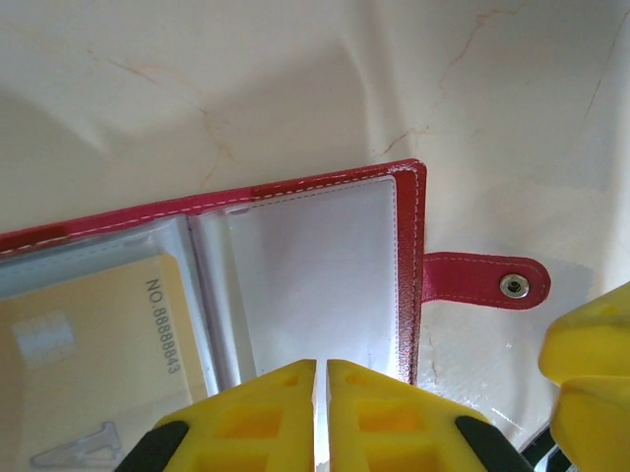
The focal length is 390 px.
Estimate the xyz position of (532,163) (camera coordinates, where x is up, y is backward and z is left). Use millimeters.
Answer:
(33, -179, -101)

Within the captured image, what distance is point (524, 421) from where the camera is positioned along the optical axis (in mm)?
254

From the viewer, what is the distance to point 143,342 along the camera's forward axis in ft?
0.284

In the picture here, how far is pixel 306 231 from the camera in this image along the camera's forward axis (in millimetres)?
113

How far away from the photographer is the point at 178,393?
0.310 feet

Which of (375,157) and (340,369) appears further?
(375,157)

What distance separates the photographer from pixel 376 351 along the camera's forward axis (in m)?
0.143

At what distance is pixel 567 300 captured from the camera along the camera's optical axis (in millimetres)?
244

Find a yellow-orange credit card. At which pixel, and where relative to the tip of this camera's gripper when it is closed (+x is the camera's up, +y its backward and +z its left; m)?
[98, 334], offset (0.014, 0.013, 0.047)

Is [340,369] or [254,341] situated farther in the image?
[254,341]

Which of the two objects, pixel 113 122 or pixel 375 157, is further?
pixel 375 157

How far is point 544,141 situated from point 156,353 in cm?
18.6

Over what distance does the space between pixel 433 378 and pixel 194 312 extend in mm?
127

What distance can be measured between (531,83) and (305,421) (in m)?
0.166

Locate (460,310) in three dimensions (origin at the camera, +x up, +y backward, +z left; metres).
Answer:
(-0.034, -0.176, -0.066)

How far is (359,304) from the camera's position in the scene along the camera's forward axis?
13.2 centimetres

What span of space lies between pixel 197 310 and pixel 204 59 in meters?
0.059

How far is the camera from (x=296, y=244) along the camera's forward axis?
0.112 metres
